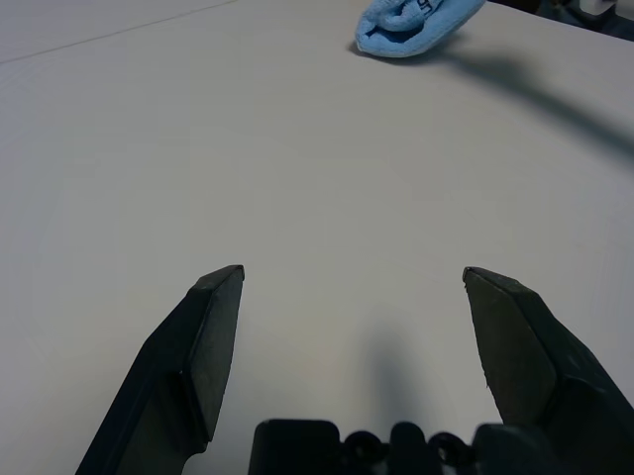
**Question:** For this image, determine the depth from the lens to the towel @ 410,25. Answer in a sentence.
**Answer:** Measured from the camera, the towel @ 410,25 is 15 in away.

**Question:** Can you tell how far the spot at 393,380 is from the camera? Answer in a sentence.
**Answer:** The range from the camera to the spot at 393,380 is 6 in.

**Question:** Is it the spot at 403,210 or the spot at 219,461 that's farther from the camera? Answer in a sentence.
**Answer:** Measured from the camera, the farther of the spot at 403,210 and the spot at 219,461 is the spot at 403,210.

